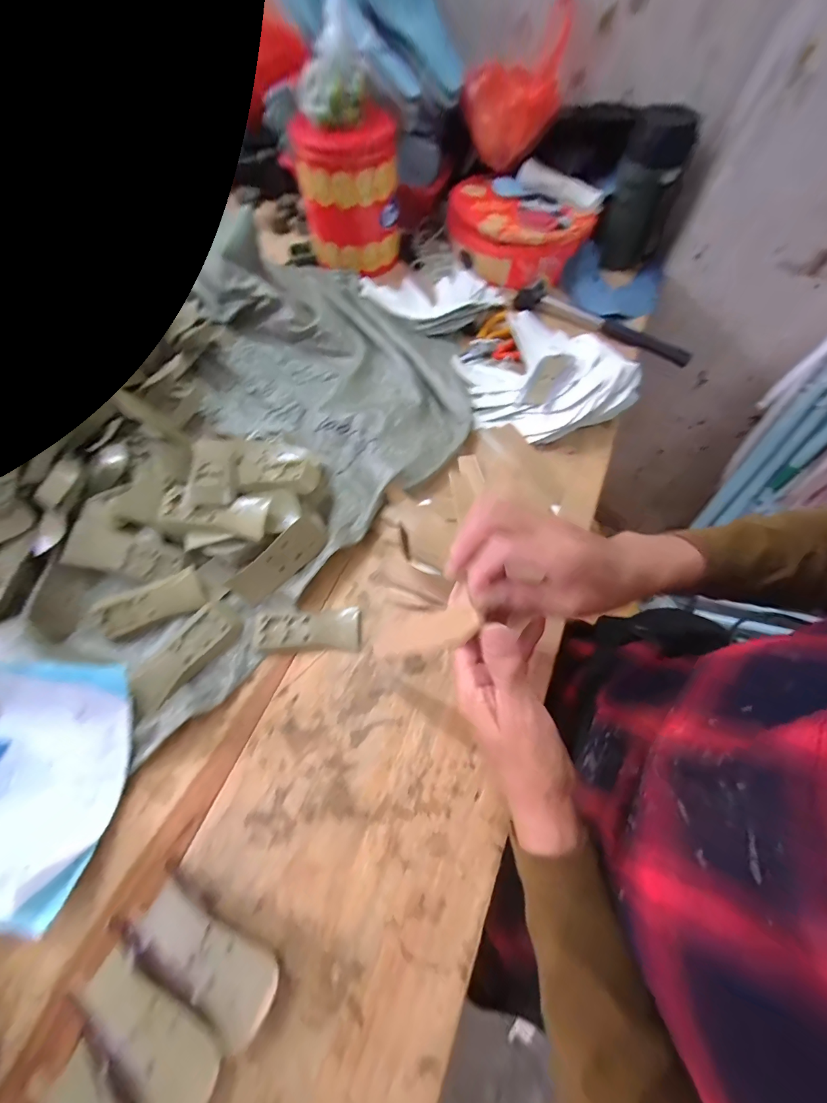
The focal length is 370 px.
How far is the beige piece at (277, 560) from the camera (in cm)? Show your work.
Edge pixels: (239, 597), (323, 523)
Real size ≈ 11.6 cm
Size in the image = √((323 − 239)² + (597 − 523)²) = 112 px
Distance = focal length × real size / size in the image = 370 × 11.6 / 112 = 38.3 cm
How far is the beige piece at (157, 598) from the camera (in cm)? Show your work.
Edge pixels: (93, 626), (204, 583)
Real size ≈ 11.8 cm
Size in the image = √((204 − 93)² + (626 − 583)²) = 119 px
Distance = focal length × real size / size in the image = 370 × 11.8 / 119 = 36.7 cm
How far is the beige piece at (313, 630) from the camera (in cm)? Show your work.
Edge pixels: (253, 630), (362, 630)
Real size ≈ 10.7 cm
Size in the image = 362 − 253 = 109 px
Distance = focal length × real size / size in the image = 370 × 10.7 / 109 = 36.3 cm
